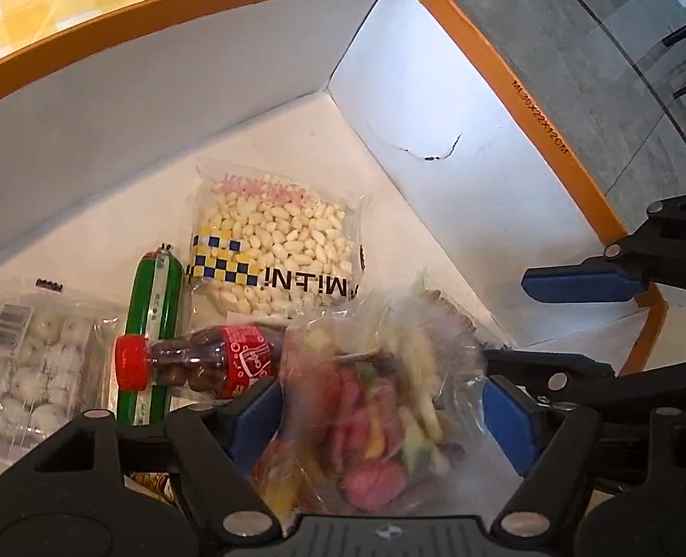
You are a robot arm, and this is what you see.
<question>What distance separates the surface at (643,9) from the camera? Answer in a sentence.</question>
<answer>In camera coordinates, the surface at (643,9) has a depth of 72.0 inches.</answer>
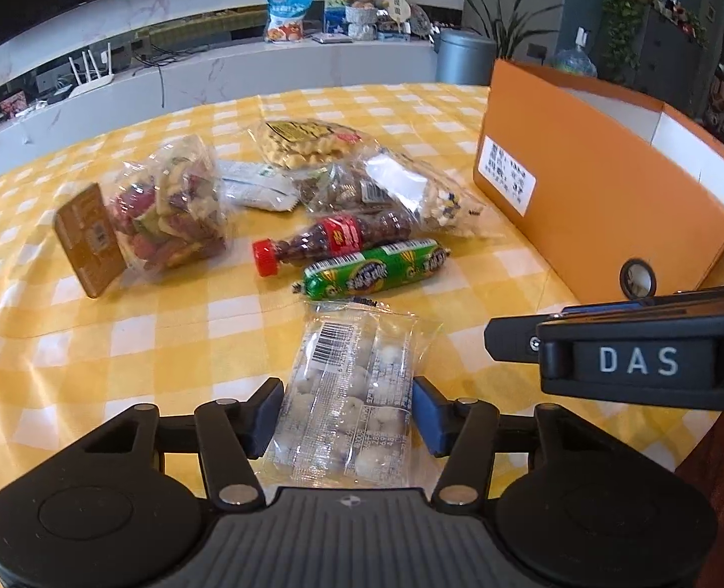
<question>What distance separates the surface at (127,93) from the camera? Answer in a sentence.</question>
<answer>In camera coordinates, the surface at (127,93) has a depth of 41.3 inches.</answer>
